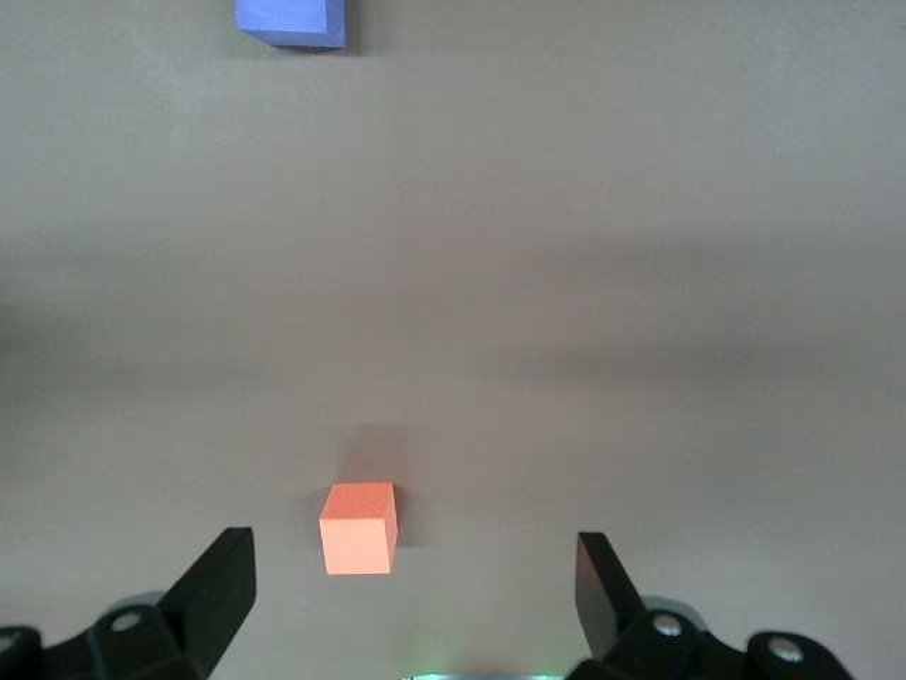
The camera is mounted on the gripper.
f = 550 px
To head to the orange block located at (357, 526), should the purple block located at (289, 21) move down or up in the image?
down

Determine whether a 0.2 m forward translation of the gripper moves the fingertips beyond the point level with the orange block located at (357, 526). Yes or no?
no

Please indicate whether the robot's gripper is to the left or right of the orange block located at (357, 526) in the image.
right

Would the gripper fingertips undershoot the purple block located at (289, 21) given a forward move of 0.1 m? Yes or no?
yes

